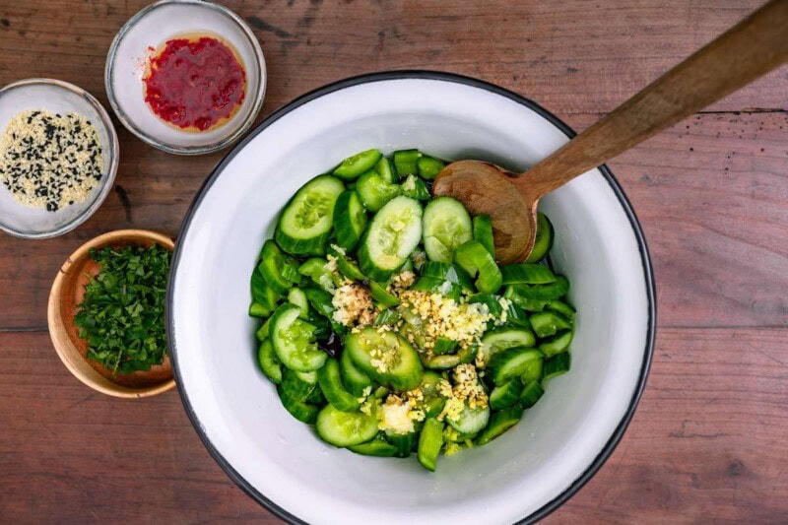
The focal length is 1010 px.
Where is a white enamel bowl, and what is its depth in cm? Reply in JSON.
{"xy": [393, 482], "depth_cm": 54.5}
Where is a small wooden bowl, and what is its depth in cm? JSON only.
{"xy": [69, 334], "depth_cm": 61.9}
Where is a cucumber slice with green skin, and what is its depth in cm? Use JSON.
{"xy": [390, 238], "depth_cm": 53.9}
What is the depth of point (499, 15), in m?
0.61
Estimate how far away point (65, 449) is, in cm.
63.9
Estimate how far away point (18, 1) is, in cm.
62.5
